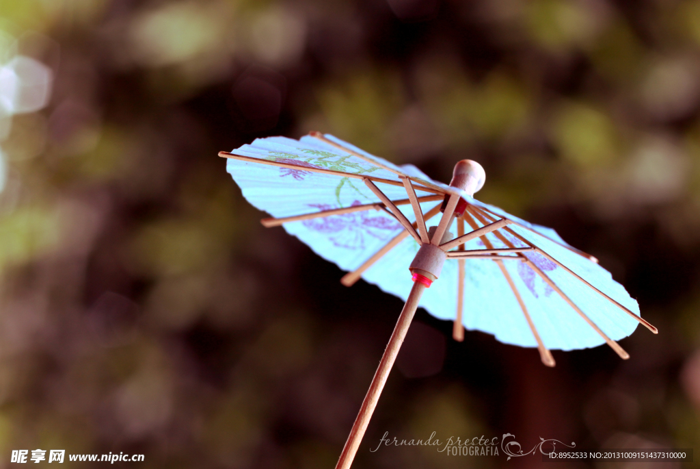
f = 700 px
So how long's the bamboo rib at column 323, row 170? Report lengths in mm.
43 mm or so.
How long is it, the umbrella hub at column 429, row 260? Report lengths in mm.
Somewhere around 10 mm.
From the image, estimate how long the umbrella canopy really is. Report lengths in mm.
Around 103 mm long.
